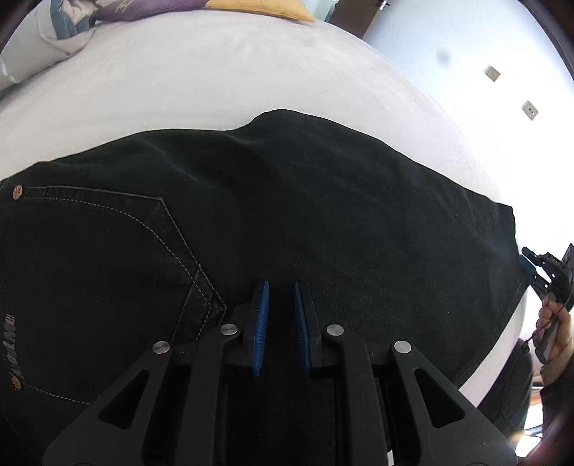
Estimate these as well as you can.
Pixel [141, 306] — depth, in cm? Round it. 9 cm
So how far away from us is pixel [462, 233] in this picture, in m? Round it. 0.19 m
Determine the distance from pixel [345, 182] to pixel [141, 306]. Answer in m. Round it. 0.16 m
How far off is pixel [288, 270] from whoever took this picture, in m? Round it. 0.12 m
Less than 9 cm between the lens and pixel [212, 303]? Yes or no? no
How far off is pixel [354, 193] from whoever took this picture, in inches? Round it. 6 in
